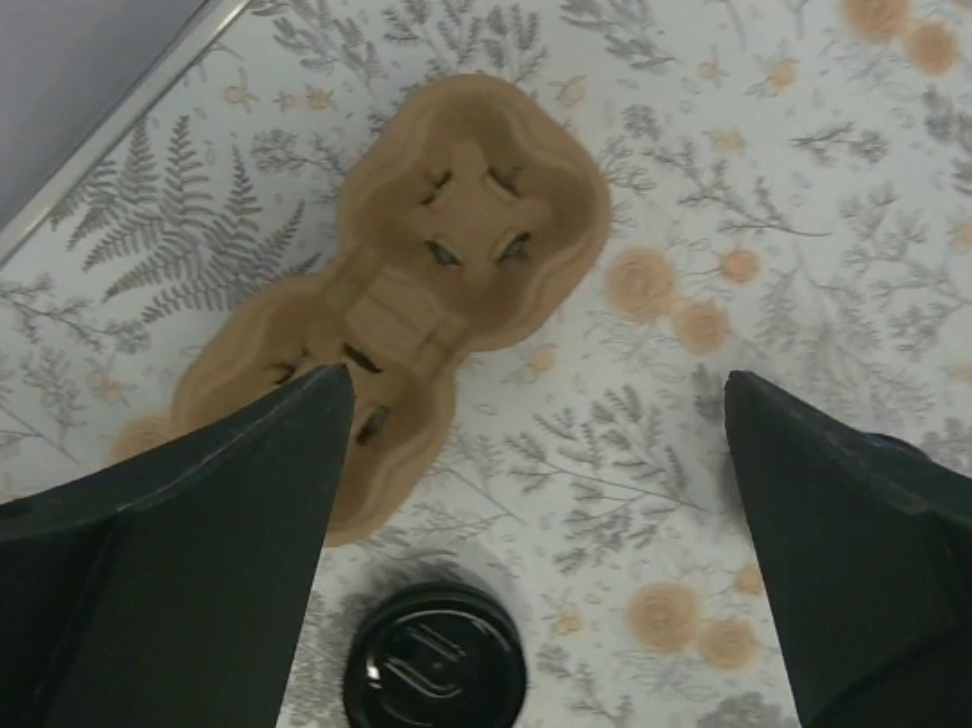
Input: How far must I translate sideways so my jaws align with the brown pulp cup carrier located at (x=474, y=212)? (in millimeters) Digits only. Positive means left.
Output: 33
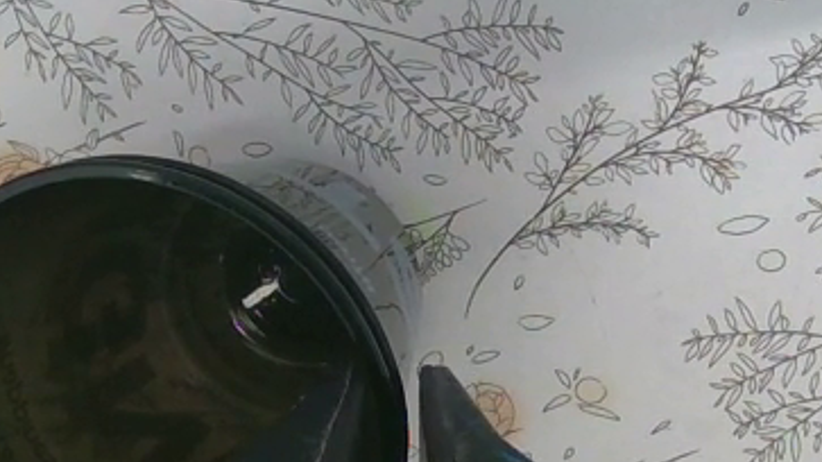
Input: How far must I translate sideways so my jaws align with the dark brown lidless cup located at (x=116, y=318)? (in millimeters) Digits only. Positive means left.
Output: 63
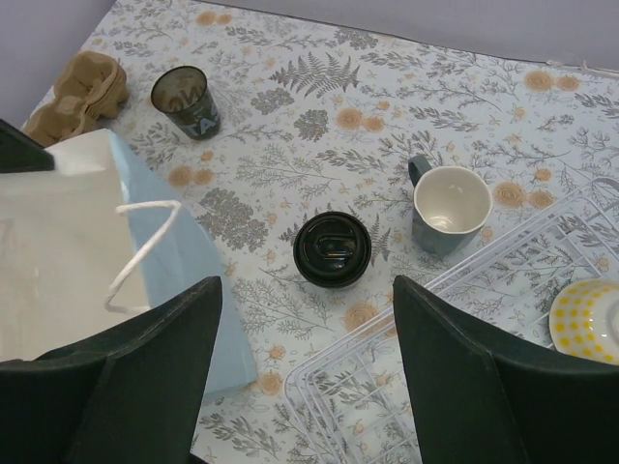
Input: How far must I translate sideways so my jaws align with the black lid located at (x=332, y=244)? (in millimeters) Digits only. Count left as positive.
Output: -25
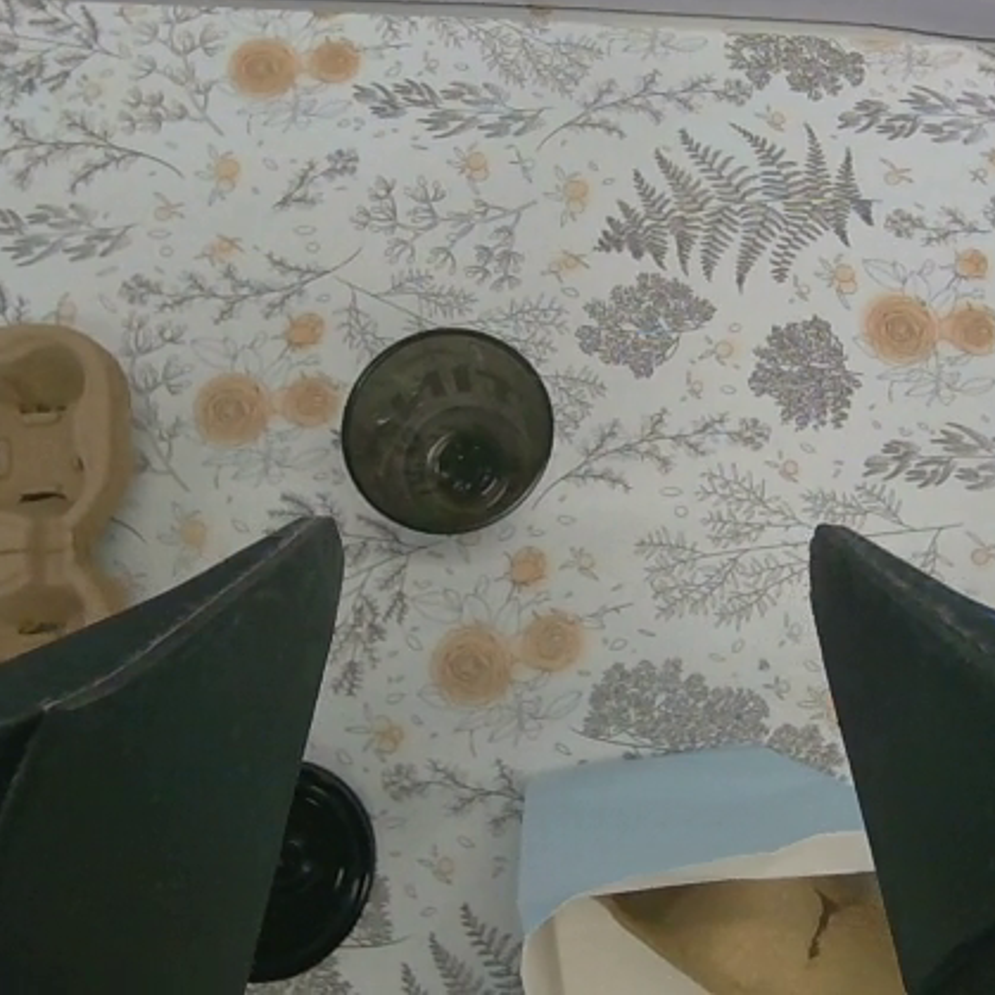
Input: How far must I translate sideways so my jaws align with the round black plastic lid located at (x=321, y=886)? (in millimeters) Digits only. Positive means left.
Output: 114
